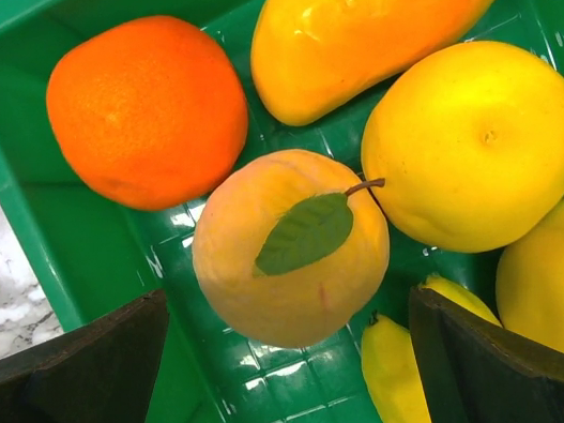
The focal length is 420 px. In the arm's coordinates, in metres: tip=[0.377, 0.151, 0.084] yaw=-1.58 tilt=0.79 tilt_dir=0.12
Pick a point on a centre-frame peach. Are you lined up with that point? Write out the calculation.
Centre-frame peach: at (271, 298)
Going straight down, the gripper lands at: (289, 301)
Error right in the image ~ -0.004 m
Error up in the image ~ 0.004 m
Image right, in the arm's axes = (cos(yaw), sin(yaw)) = (cos(-1.58), sin(-1.58)) = (-0.009, -1.000)
Image up, in the arm's axes = (-sin(yaw), cos(yaw)) = (1.000, -0.009)
Move = error right * image right + error up * image up = -0.004 * (-0.009, -1.000) + 0.004 * (1.000, -0.009) = (0.004, 0.004) m
Goal = tip + move = (0.377, 0.151) + (0.004, 0.004) = (0.381, 0.155) m
Distance to move = sqrt(0.004**2 + 0.004**2) = 0.006 m
Lined up (within 0.02 m)? 0.006 < 0.02, so yes
